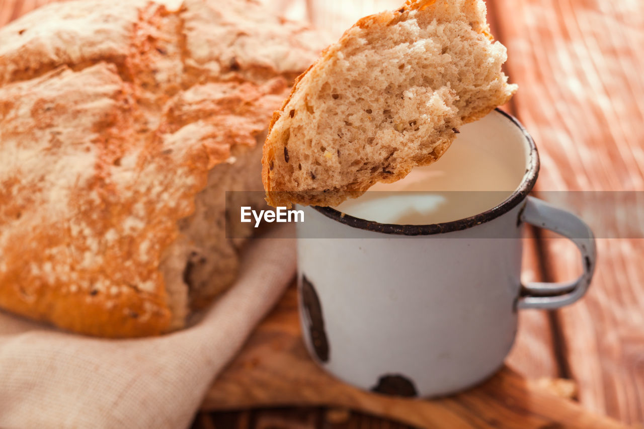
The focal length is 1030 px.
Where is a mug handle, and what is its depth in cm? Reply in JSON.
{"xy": [576, 236], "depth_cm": 35.5}
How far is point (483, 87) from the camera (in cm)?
31.8
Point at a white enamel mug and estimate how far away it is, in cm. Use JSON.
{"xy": [430, 285], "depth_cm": 34.5}
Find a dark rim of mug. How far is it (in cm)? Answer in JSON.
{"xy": [460, 222], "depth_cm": 32.0}
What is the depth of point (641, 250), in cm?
46.1
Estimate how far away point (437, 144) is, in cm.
31.1
